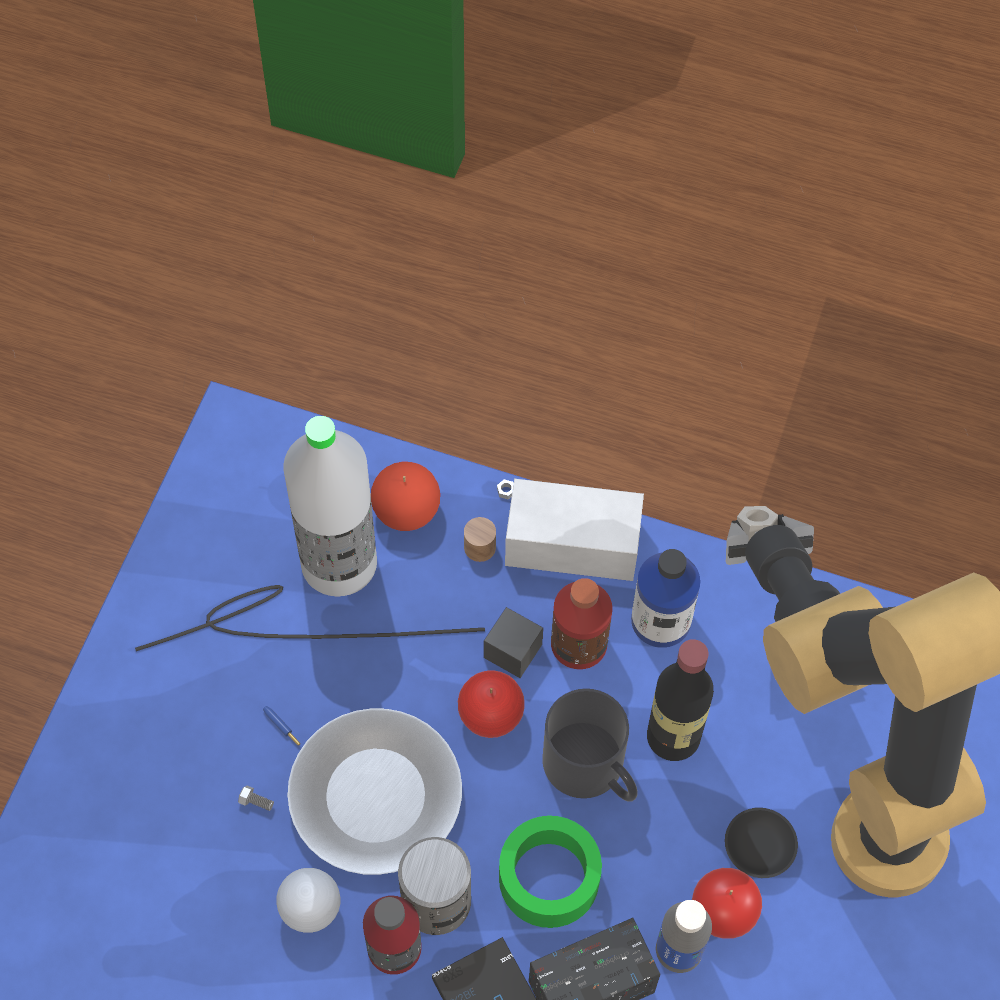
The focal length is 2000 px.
Quick one: depth of the bottle @ <581, 624> (feet)? Roughly is fine. Just the number.
=> 7
What depth would a depth sensor at the camera report for the box @ <573, 529> (feet)? Roughly is fine. Just the number.
=> 7
Of pixel <494, 459> and pixel <394, 957>, which sits deeper in the scene?
=> pixel <494, 459>
camera to pixel <501, 617> distance pls
[feet] Roughly is fine. Just the number.
=> 7
Pixel <629, 931> — depth (feet)? Roughly is fine. Just the number.
=> 7
